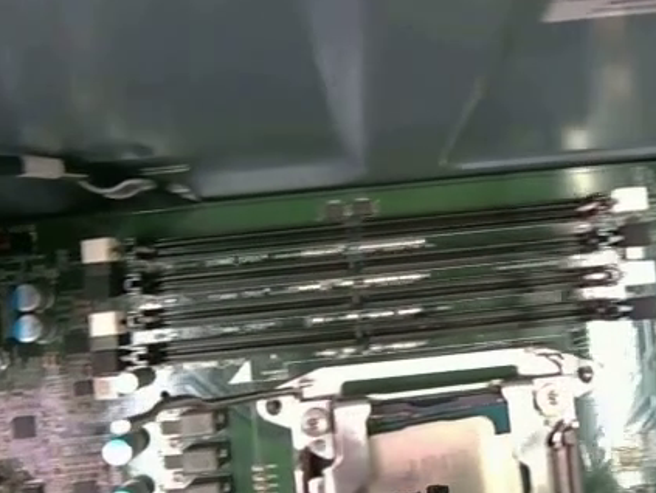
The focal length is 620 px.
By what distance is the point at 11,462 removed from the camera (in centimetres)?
18.8

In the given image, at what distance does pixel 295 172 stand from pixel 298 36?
9.0 centimetres

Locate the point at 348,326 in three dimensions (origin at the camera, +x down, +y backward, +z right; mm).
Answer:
(24, -183, 6)

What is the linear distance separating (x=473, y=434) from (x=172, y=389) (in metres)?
0.090

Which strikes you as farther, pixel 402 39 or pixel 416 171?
pixel 416 171

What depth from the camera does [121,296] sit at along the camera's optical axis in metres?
0.175

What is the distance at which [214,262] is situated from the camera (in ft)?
0.613

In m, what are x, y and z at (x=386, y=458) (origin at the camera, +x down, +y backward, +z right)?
(0.060, -0.171, 0.017)

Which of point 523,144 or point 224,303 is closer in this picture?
point 523,144

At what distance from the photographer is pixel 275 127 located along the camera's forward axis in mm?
136

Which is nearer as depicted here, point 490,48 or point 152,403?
point 490,48

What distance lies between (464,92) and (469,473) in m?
0.110

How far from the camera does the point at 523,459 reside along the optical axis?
0.561 ft

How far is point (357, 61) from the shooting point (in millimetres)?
99

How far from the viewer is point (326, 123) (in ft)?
0.436

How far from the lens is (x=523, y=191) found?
0.595 ft

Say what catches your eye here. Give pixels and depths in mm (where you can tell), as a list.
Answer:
- case wall (357, 41): 92 mm
- thin wire lever (210, 402)
- cpu cover (427, 385): 179 mm

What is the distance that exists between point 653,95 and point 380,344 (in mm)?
99
